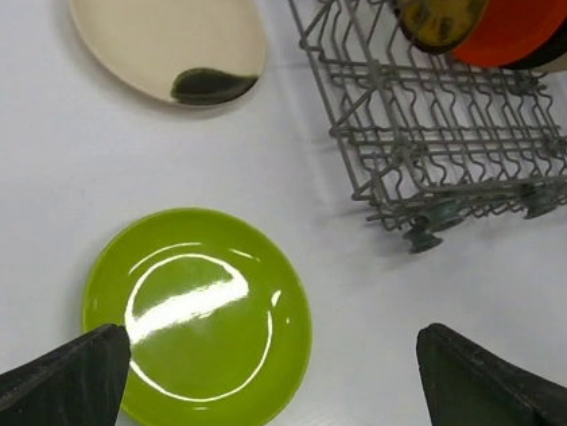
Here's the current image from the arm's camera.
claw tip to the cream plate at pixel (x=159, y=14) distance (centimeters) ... 34.6
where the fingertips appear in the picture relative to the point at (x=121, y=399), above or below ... above
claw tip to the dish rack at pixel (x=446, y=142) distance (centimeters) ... 41.7
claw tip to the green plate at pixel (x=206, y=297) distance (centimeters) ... 20.5
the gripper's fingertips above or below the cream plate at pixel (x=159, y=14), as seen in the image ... below
